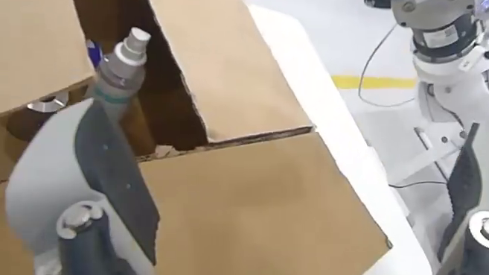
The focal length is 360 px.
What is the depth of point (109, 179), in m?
0.090
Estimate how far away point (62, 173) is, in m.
0.081
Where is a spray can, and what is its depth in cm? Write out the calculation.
Pixel: (120, 74)
Edge pixels: (100, 62), (141, 82)
Size in pixels = sqrt((141 - 100)^2 + (82 - 62)^2) = 46 px
Actual size ≈ 3.6 cm
Distance = focal length * actual size / size in pixels = 360 * 3.6 / 46 = 28.2 cm
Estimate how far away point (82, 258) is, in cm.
6.9
